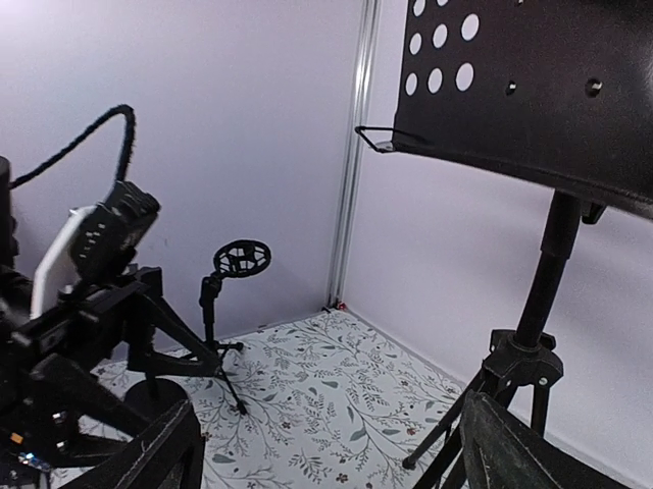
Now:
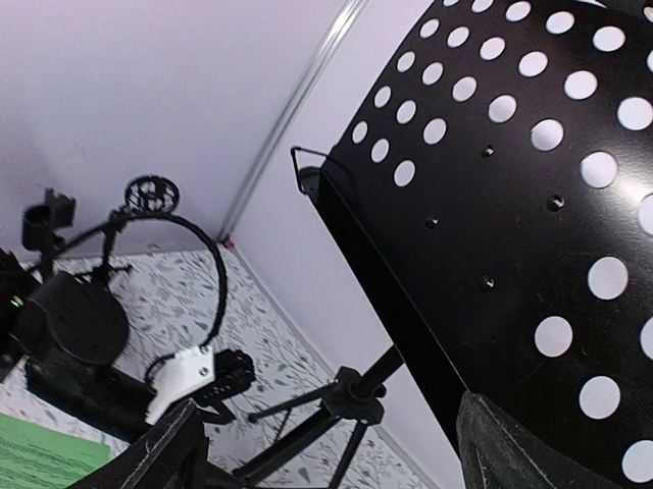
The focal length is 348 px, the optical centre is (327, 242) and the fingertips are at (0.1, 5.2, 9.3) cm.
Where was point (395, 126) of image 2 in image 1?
[437, 53]
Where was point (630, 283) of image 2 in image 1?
out of view
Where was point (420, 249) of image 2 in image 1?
[514, 117]
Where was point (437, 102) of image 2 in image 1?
[459, 7]
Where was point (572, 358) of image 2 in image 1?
out of view
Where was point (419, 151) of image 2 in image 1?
[467, 49]
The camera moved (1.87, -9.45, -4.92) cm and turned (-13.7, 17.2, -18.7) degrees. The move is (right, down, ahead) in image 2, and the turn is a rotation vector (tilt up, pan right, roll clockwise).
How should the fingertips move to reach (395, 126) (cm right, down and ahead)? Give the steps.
In image 1: (437, 53)
Lens distortion: too large to triangulate
Estimated depth ≈ 29.3 cm
Right of the camera ≈ 6.0 cm
Down from the camera ≈ -10.3 cm
Offset = (right, down, depth) - fingertips = (6.0, -10.3, 29.3) - (0.1, 5.2, 9.3) = (5.9, -15.5, 20.0) cm
Between the fingers? no
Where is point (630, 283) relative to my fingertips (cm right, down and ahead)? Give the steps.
In image 1: out of view, so can't triangulate
Estimated depth ≈ 12.6 cm
Right of the camera ≈ 15.0 cm
Down from the camera ≈ 2.0 cm
Offset = (right, down, depth) - fingertips = (15.0, 2.0, 12.6) - (0.1, 5.2, 9.3) = (14.9, -3.2, 3.3) cm
Between the fingers? no
